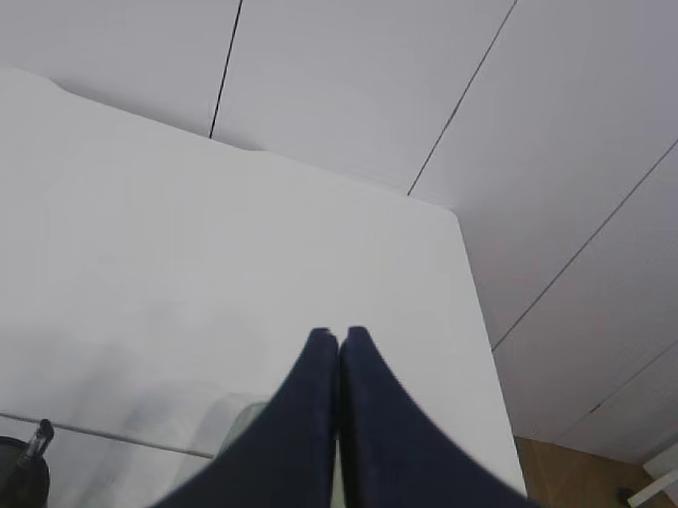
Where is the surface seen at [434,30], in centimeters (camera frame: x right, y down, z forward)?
(14.8, -32.2, 82.8)

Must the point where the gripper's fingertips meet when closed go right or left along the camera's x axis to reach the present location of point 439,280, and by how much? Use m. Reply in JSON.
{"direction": "right", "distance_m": 0.164}

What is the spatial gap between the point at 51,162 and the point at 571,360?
124.3 cm

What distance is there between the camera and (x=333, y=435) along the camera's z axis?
9.1 cm

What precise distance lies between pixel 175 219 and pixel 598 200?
0.794 meters

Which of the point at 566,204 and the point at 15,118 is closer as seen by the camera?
the point at 15,118

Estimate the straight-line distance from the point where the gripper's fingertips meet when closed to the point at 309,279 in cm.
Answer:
64.7

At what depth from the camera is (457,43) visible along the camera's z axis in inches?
33.12

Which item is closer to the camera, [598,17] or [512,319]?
[598,17]

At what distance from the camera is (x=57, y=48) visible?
866 millimetres

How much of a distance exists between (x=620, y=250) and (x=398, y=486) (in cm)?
119.5

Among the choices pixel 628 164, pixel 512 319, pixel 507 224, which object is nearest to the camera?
pixel 628 164

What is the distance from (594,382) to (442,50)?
40.26 inches

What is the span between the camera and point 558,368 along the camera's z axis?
136.7cm

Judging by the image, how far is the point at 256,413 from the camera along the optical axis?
49.4 centimetres

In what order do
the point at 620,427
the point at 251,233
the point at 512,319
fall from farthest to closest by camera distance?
the point at 620,427 > the point at 512,319 > the point at 251,233

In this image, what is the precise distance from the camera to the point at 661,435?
1536 millimetres

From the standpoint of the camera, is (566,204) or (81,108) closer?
(81,108)

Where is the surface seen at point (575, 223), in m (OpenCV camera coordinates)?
(0.478, -0.019, 1.067)

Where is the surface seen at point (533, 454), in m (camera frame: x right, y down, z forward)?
(0.567, 0.654, 1.547)

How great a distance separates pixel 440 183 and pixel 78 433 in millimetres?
737

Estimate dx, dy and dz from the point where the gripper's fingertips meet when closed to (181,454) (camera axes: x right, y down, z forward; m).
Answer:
(-0.158, 0.195, 0.401)

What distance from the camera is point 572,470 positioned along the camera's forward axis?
1.550 m

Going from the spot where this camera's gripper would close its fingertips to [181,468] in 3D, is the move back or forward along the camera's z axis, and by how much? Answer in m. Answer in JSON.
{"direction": "forward", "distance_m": 0.391}

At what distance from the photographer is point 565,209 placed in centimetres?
104.5

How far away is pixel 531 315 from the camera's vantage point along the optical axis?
1246 millimetres

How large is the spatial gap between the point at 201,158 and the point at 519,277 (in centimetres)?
73.1
